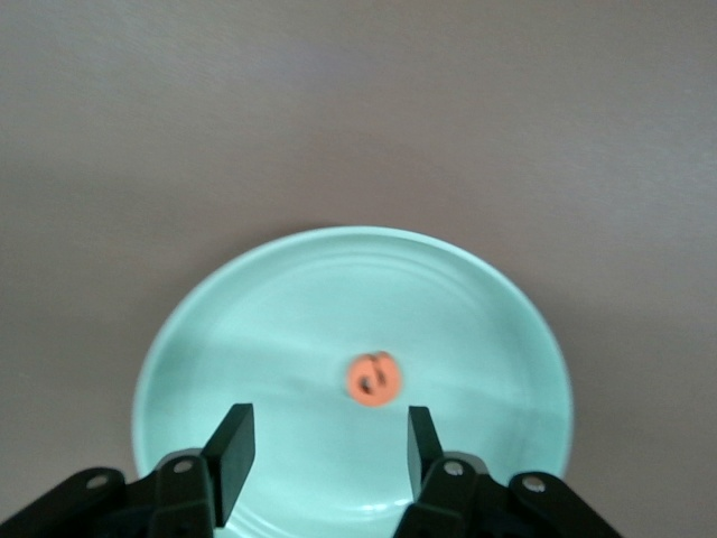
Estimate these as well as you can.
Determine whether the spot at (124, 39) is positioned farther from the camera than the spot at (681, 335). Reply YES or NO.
NO
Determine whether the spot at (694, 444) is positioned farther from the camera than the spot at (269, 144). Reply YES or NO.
YES
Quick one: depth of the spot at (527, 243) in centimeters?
20.8 centimetres
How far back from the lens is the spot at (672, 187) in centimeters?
20.5 centimetres
